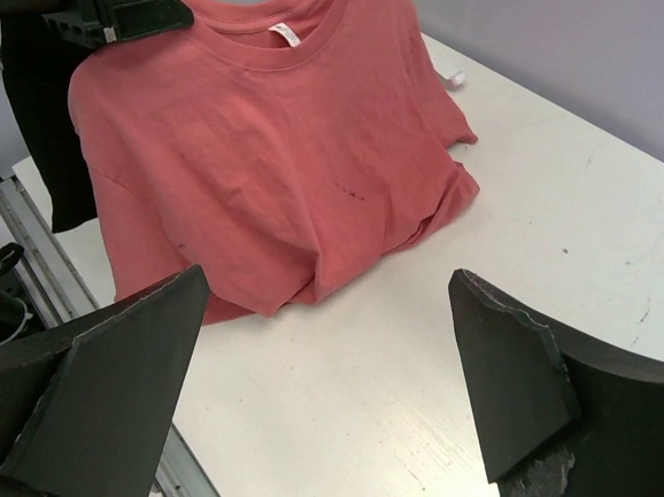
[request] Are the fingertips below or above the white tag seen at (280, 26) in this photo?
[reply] Below
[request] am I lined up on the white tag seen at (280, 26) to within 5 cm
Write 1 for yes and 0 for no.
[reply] 0
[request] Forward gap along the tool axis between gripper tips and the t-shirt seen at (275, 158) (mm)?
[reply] 252 mm
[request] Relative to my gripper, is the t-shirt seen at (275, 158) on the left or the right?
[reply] Left
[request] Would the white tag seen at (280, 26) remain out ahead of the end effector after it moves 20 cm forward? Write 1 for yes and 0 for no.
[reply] 1
